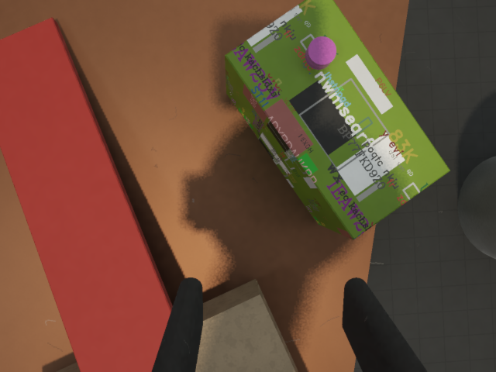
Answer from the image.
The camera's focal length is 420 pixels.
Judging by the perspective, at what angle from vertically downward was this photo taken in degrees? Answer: ~2°
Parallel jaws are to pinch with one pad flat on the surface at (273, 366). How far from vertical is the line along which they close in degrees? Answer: ~0°
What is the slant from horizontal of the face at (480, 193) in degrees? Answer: ~83°
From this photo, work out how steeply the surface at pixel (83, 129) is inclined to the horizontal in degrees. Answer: ~11°
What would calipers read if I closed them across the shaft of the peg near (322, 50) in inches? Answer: ~0.4 in
